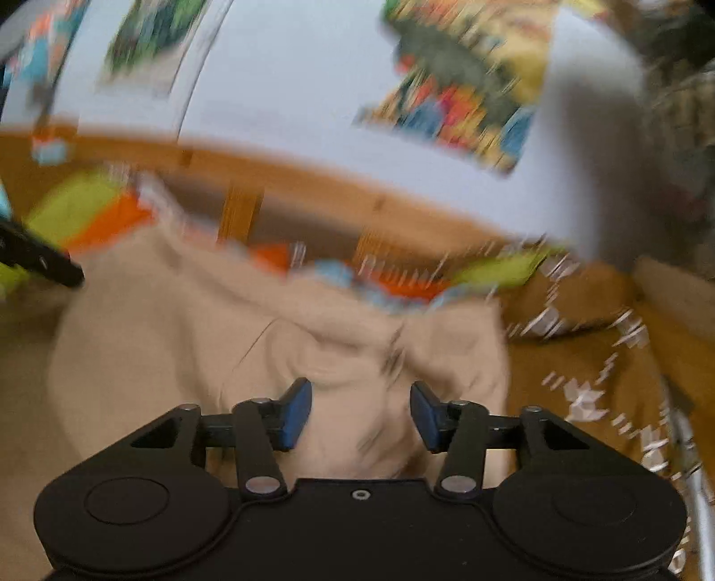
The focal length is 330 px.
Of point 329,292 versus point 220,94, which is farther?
point 220,94

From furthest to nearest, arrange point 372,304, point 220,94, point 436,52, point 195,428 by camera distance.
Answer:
point 220,94, point 436,52, point 372,304, point 195,428

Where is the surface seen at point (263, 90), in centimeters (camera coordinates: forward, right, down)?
(41.7, -15.3, -33.4)

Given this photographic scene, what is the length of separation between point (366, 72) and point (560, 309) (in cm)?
40.6

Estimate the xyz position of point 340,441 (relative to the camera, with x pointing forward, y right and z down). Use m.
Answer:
(0.168, -0.012, 0.071)

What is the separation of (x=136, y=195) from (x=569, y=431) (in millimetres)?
499

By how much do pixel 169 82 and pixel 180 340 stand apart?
537 mm

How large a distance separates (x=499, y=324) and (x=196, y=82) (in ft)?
1.900

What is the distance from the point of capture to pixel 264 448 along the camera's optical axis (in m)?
0.069

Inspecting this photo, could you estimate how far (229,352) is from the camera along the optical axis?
0.183m

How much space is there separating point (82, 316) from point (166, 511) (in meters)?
0.214

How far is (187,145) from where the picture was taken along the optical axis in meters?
0.387

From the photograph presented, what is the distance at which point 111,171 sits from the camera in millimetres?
365

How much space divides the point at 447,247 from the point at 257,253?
9.37 inches

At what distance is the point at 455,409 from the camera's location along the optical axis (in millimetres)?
98

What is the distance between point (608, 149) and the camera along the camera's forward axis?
0.374 meters

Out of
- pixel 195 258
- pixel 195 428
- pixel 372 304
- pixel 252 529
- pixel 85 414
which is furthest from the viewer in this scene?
pixel 372 304

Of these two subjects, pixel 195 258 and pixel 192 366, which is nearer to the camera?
pixel 192 366

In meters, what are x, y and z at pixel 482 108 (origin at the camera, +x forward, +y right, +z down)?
(0.392, 0.170, -0.285)

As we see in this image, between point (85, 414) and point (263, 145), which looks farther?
point (263, 145)

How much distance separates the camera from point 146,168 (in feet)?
1.320

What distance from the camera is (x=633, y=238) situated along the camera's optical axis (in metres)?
0.410

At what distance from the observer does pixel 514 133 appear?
398 mm
